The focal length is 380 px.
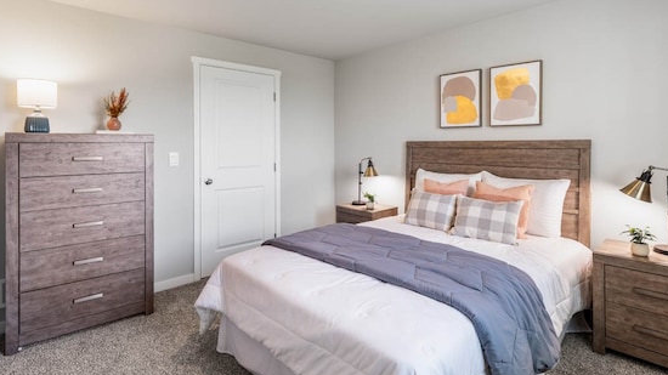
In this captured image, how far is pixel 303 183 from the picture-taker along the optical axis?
4555 millimetres

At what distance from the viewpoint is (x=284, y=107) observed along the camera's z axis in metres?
4.32

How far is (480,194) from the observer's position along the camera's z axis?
2897mm

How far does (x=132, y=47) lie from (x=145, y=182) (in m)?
1.24

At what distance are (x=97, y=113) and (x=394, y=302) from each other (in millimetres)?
2882

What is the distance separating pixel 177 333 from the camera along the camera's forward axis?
2.73 metres

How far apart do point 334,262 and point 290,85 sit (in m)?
2.79

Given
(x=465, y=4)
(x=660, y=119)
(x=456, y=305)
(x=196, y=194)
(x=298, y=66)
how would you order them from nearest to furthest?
(x=456, y=305) < (x=660, y=119) < (x=465, y=4) < (x=196, y=194) < (x=298, y=66)

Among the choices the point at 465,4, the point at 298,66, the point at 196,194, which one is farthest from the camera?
the point at 298,66

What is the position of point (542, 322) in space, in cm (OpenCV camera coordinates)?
(100, 65, 178)

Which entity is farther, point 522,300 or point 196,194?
point 196,194

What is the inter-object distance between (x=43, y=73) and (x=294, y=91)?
2.28m

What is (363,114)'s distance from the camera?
4369mm

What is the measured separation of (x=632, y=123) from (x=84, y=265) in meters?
3.91

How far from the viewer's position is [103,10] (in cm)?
308

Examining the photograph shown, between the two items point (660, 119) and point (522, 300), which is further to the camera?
point (660, 119)

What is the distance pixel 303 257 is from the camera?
7.52 feet

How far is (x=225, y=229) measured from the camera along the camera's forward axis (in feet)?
13.0

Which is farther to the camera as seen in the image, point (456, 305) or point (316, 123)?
point (316, 123)

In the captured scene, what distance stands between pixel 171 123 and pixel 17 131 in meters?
1.08

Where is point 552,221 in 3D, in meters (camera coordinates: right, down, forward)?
(1.58, 0.25, 2.65)

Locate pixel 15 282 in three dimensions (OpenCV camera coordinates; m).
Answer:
(-2.01, 0.60, 2.50)

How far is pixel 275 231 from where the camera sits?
435 centimetres
